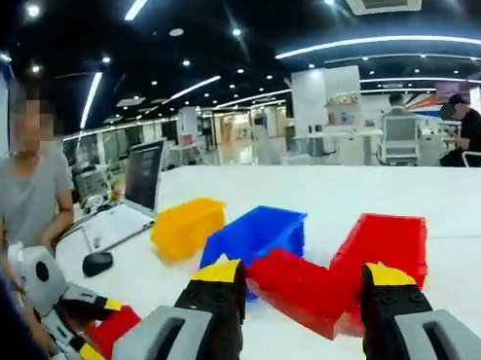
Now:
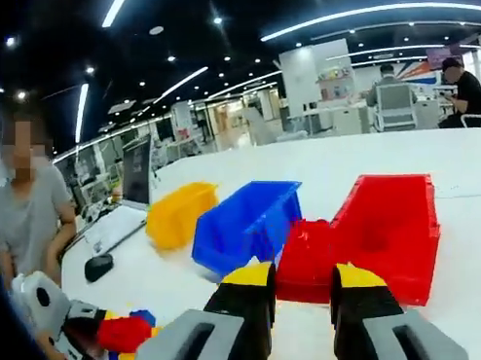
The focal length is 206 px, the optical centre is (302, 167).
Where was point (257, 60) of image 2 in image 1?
[269, 77]
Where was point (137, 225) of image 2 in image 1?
[139, 228]
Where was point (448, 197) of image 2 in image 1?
[441, 237]
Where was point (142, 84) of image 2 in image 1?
[154, 83]
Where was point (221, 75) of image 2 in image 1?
[232, 86]
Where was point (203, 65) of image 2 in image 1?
[216, 74]
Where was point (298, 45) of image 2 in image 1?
[311, 66]
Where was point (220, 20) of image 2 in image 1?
[239, 32]
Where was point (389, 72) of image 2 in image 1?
[398, 103]
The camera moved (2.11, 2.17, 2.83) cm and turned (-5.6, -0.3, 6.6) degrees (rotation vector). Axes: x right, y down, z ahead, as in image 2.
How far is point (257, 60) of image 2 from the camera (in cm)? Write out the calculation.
Same point in image 1: (269, 77)
Lens distortion: too large to triangulate
Depth: about 458.6 cm
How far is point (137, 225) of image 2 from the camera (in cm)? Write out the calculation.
Same point in image 1: (139, 228)
Lens distortion: too large to triangulate
Depth: about 42.2 cm
